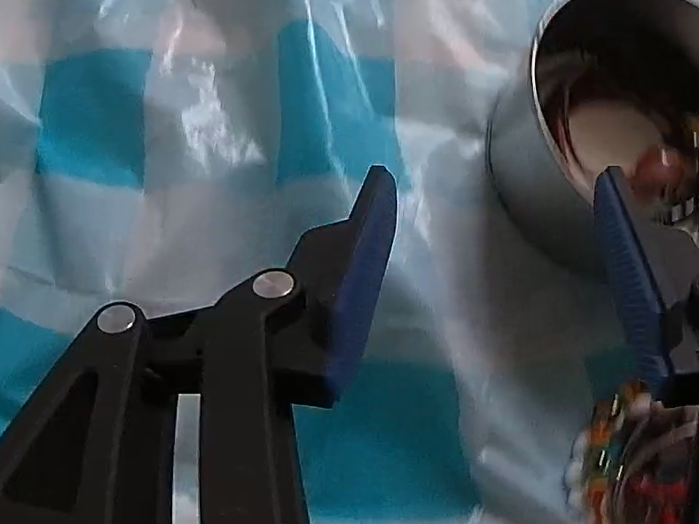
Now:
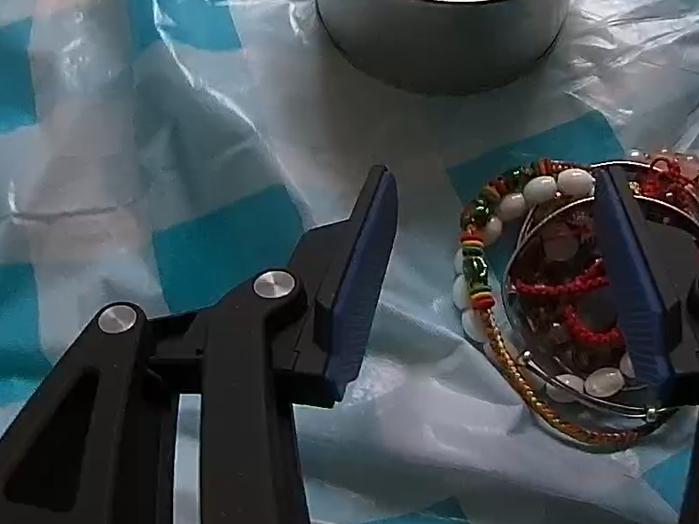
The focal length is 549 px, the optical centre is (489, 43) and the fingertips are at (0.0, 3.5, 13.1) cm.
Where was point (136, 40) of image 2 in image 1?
[286, 140]
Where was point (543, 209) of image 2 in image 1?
[665, 421]
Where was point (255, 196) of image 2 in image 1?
[412, 367]
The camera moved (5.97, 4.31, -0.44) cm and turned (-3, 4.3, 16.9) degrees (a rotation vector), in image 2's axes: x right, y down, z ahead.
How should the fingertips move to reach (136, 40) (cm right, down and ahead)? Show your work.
Match in image 1: (286, 140)
Lens distortion: too large to triangulate
Estimated depth ≈ 15.7 cm
Right of the camera ≈ -11.9 cm
Down from the camera ≈ -0.1 cm
From the fingertips = (right, down, depth) - fingertips = (-11.9, -0.1, 15.7) - (0.0, 3.5, 13.1) = (-11.9, -3.6, 2.6) cm
Is that point where the fingertips would close? no
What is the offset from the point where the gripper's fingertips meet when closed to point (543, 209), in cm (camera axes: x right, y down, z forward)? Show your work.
Match in image 1: (665, 421)
Lens distortion: too large to triangulate
Estimated depth ≈ 14.9 cm
Right of the camera ≈ 1.5 cm
Down from the camera ≈ 4.7 cm
From the fingertips = (right, down, depth) - fingertips = (1.5, 4.7, 14.9) - (0.0, 3.5, 13.1) = (1.5, 1.2, 1.8) cm
Is that point where the fingertips would close? maybe
